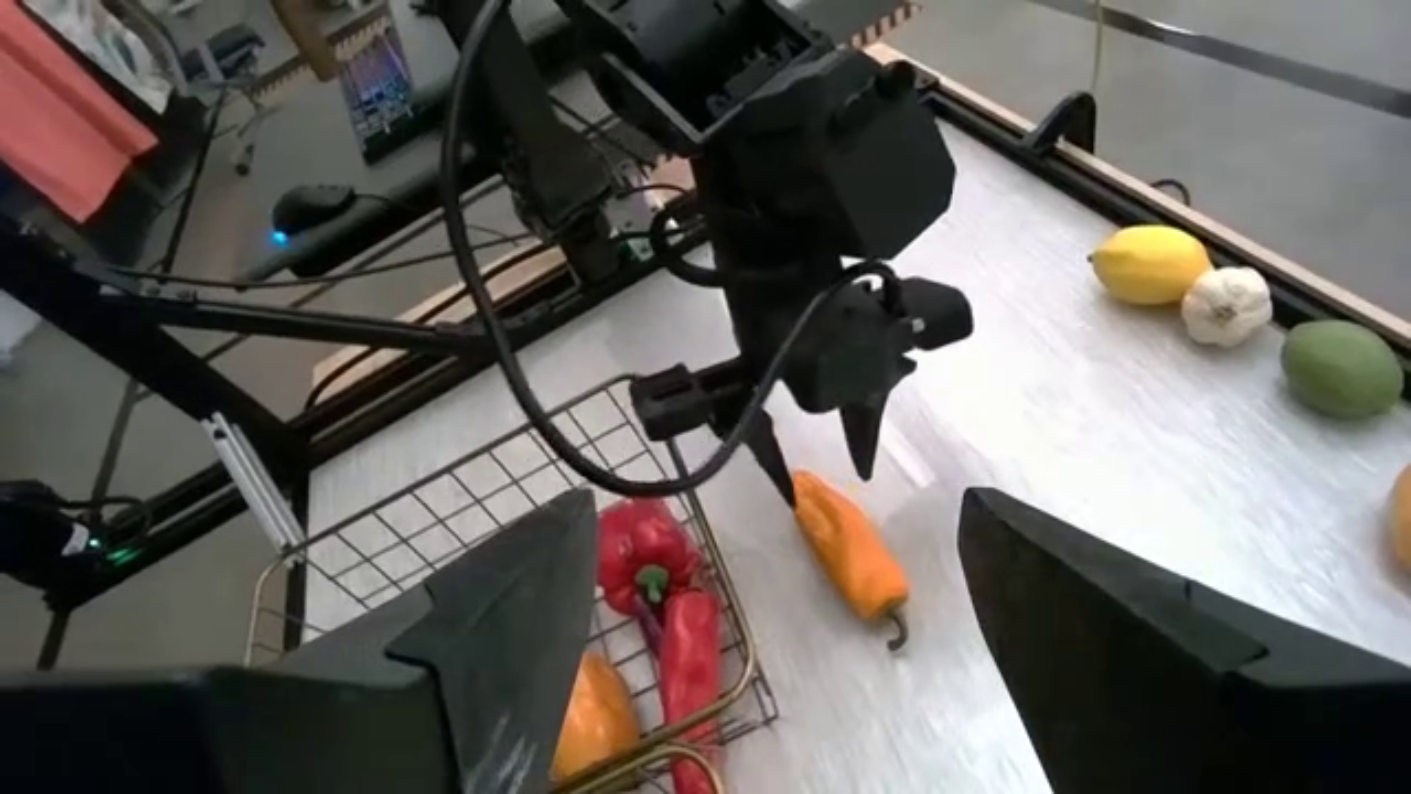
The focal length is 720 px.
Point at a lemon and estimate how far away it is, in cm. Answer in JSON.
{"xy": [1149, 261], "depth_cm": 47.6}
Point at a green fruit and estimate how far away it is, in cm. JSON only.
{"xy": [1345, 376], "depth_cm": 39.1}
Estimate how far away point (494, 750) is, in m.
0.070
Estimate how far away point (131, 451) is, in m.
2.463
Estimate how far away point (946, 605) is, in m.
0.424
